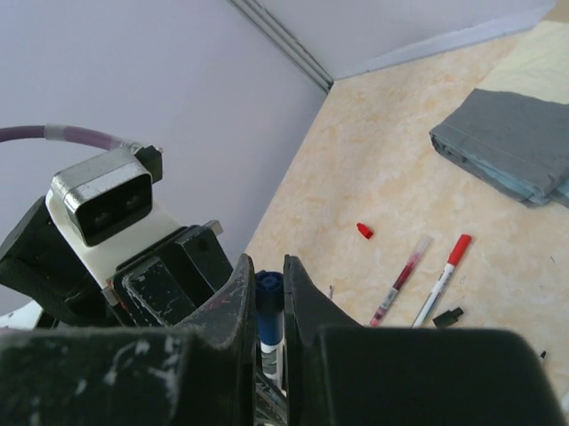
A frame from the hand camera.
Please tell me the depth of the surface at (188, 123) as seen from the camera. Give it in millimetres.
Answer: About 779 millimetres
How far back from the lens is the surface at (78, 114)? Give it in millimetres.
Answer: About 668 millimetres
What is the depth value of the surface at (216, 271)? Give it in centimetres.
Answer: About 20.3 centimetres
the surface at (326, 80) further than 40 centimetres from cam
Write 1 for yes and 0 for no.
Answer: 1
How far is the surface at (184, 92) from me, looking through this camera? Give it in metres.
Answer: About 0.765 metres
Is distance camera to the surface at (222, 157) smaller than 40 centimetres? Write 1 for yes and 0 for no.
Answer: 0
